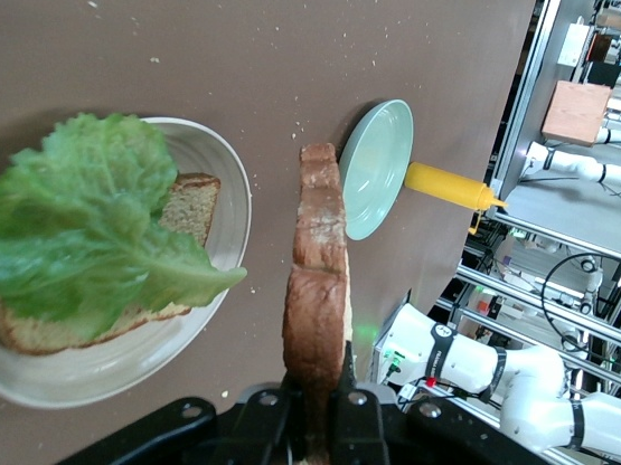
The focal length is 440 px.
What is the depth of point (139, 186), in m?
0.244
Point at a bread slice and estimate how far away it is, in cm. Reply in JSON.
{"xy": [188, 210], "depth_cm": 30.9}
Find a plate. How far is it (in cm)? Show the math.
Position in the image: (377, 149)
Edge pixels: (351, 237), (393, 99)
Size in the image = √((393 − 351)² + (237 − 99)²) = 144 px
Physical size ≈ 19.0 cm
Depth = focal length × physical size / size in the image = 440 × 19.0 / 144 = 58.1 cm
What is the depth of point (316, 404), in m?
0.123
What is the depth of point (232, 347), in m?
0.463
